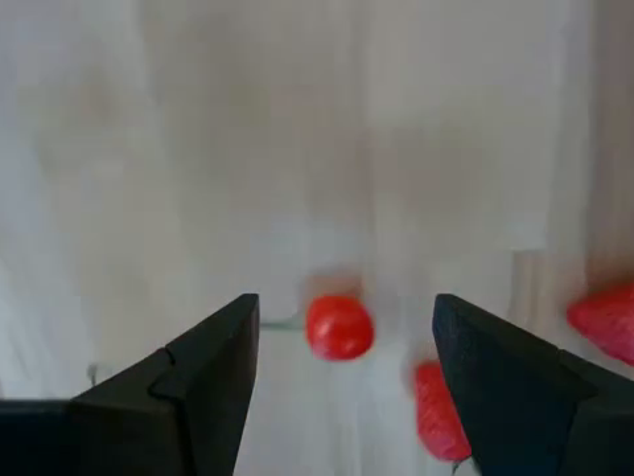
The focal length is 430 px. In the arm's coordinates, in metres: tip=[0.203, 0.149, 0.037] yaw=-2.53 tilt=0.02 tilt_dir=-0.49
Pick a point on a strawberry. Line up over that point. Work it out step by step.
Strawberry: at (633, 321)
Spot straight below the gripper: (345, 250)
Gap right in the image ≈ 0.103 m
Gap up in the image ≈ -0.024 m
Image right, in the arm's axes = (cos(yaw), sin(yaw)) = (cos(-2.53), sin(-2.53)) = (-0.819, -0.574)
Image up, in the arm's axes = (-sin(yaw), cos(yaw)) = (0.574, -0.819)
Move = gap right · image right + gap up · image up = 0.103 · (-0.819, -0.574) + (-0.024) · (0.574, -0.819) = (-0.098, -0.039) m
Goal = tip + move = (0.203, 0.149) + (-0.098, -0.039) = (0.105, 0.110) m
Distance to move = √((-0.098)² + (-0.039)²) = 0.105 m
Lined up before the move (within 0.02 m)? 0.105 ≥ 0.02, so no
